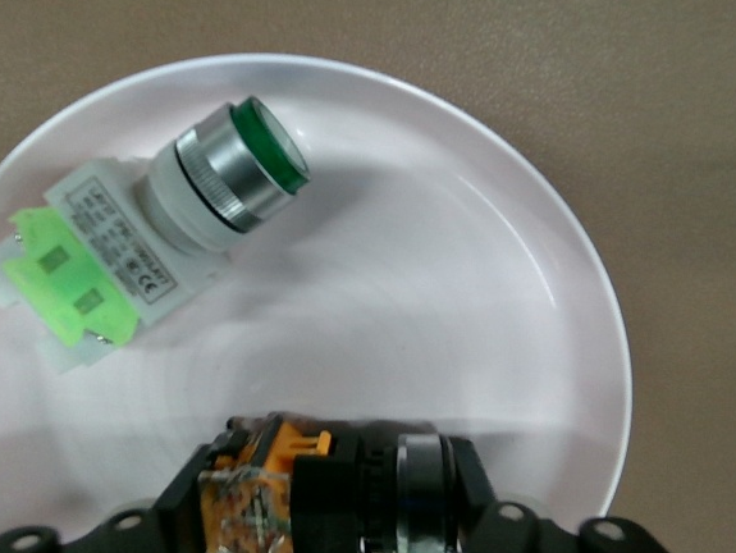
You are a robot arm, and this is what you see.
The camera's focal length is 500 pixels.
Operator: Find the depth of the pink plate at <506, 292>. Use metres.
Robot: Estimated at 0.135 m.
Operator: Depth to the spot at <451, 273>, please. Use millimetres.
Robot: The depth is 136 mm.
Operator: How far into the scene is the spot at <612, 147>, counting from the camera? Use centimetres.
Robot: Its depth is about 13.0 cm.
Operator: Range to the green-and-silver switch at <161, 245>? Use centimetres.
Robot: It's roughly 11.0 cm from the lens.
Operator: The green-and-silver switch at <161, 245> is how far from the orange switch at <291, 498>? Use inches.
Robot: Estimated: 2.7 in.
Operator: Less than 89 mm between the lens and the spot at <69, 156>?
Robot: No
